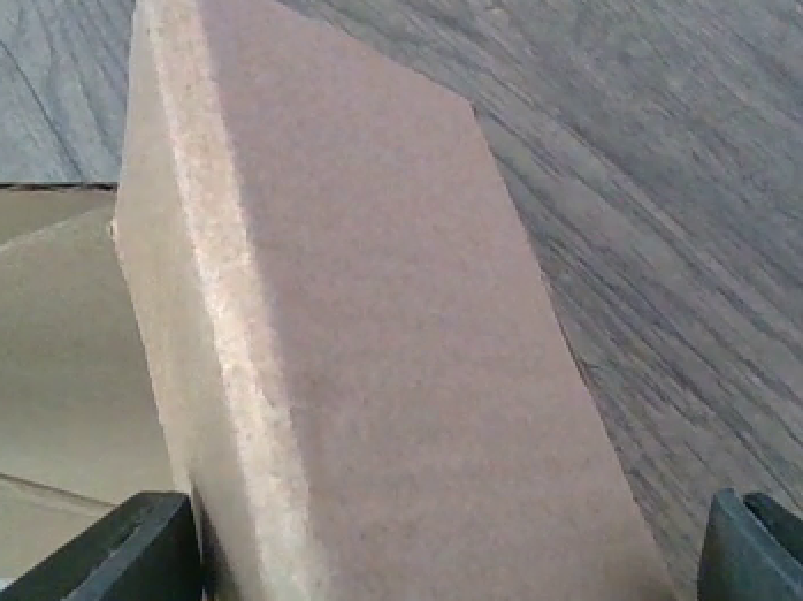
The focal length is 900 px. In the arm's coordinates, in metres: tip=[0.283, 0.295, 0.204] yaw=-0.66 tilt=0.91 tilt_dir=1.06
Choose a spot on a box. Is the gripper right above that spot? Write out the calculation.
Box: at (325, 348)
Spot straight below the gripper: (449, 545)
Offset right in the picture ≈ -0.006 m
Offset up in the picture ≈ 0.013 m
Picture right, in the arm's axes = (cos(yaw), sin(yaw)) = (cos(-0.66), sin(-0.66)) = (0.790, -0.613)
Picture up, in the arm's axes = (-sin(yaw), cos(yaw)) = (0.613, 0.790)
Move = offset right × picture right + offset up × picture up = -0.006 × (0.790, -0.613) + 0.013 × (0.613, 0.790) = (0.003, 0.014) m
Goal = tip + move = (0.283, 0.295) + (0.003, 0.014) = (0.286, 0.309) m
Distance to move = √(0.003² + 0.014²) = 0.014 m
Lined up (within 0.02 m)? 0.014 < 0.02, so yes
